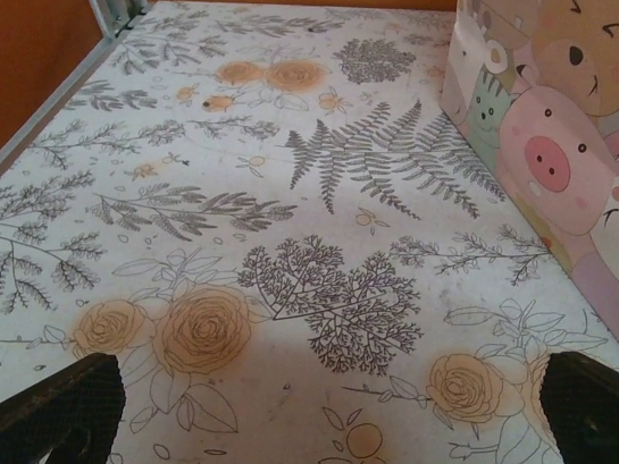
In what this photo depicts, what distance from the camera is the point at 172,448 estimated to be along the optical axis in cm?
15.7

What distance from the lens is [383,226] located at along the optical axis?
216 millimetres

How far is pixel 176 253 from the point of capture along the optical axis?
21.3 cm

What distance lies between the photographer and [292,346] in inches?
7.04

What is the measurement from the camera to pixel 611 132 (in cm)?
14.8

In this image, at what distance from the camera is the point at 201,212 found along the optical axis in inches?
9.00

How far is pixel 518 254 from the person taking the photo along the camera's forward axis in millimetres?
200

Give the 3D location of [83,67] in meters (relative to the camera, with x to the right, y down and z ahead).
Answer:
(-0.203, -0.148, 0.397)

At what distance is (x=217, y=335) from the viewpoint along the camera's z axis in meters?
0.184

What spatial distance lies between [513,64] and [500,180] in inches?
2.35

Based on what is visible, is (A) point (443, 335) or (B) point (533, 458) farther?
(A) point (443, 335)

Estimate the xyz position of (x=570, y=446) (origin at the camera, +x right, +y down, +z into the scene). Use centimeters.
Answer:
(5.1, 4.2, 8.5)

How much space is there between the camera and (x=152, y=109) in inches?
11.39

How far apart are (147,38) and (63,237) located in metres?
0.205

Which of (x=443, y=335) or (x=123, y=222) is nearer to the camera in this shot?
(x=443, y=335)

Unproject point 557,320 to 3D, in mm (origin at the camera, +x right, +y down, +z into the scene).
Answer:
(102, 36, 178)

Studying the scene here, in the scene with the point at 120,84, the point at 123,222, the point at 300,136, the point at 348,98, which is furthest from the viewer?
the point at 120,84

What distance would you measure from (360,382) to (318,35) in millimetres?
274

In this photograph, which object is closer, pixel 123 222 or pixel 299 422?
pixel 299 422

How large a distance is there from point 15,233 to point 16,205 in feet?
0.068

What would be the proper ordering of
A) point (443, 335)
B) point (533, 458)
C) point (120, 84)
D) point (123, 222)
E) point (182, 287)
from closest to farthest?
point (533, 458), point (443, 335), point (182, 287), point (123, 222), point (120, 84)

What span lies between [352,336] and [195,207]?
10.7 centimetres

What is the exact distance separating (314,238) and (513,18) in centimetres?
13.0
